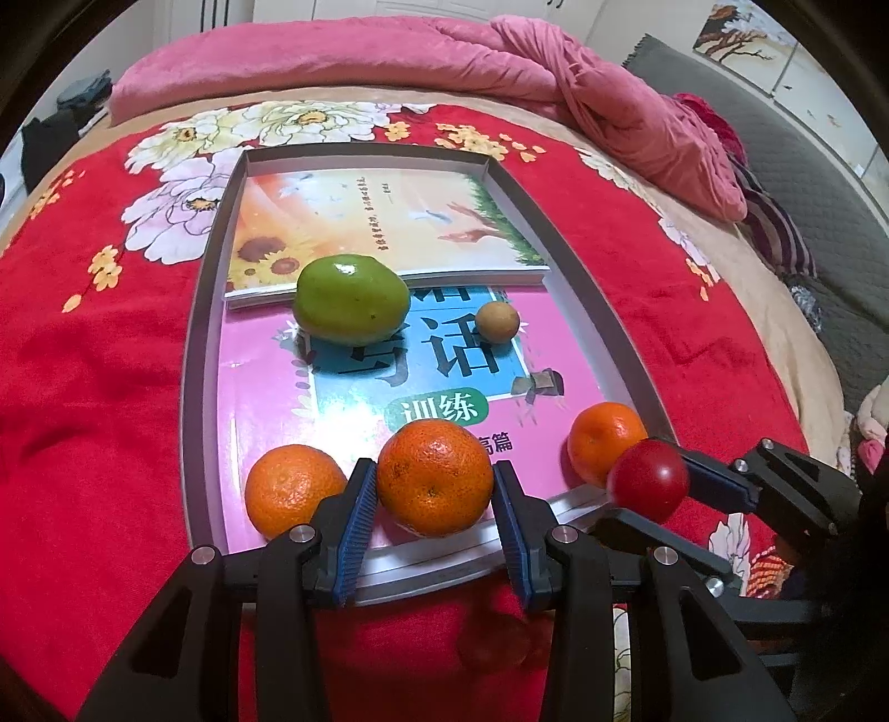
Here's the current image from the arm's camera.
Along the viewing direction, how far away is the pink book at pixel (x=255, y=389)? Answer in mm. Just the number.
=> 143
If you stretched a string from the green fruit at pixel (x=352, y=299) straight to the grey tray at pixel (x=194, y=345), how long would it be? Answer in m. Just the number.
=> 0.074
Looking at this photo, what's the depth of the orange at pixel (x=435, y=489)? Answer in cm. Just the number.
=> 10.1
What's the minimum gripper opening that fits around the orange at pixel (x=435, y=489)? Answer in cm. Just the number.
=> 3.8
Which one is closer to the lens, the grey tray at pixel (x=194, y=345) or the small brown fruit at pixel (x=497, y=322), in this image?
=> grey tray
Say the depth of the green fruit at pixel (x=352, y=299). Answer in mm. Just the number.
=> 139
